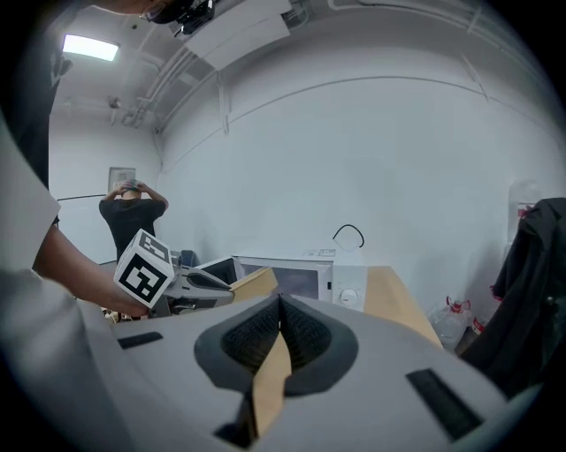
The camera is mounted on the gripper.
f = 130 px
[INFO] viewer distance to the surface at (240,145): 101.5 centimetres
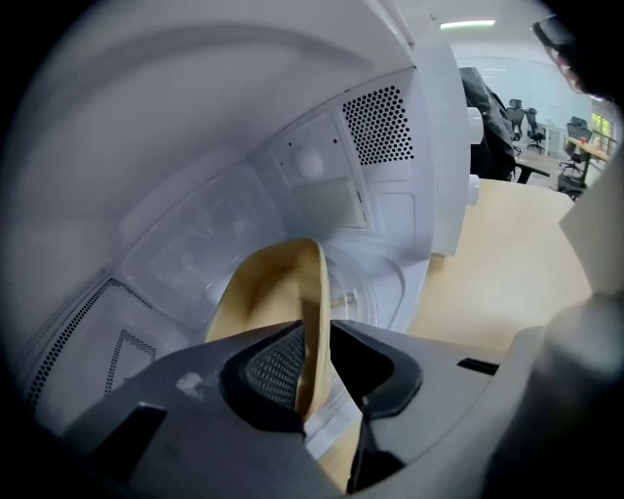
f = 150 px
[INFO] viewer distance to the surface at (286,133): 13.9 centimetres
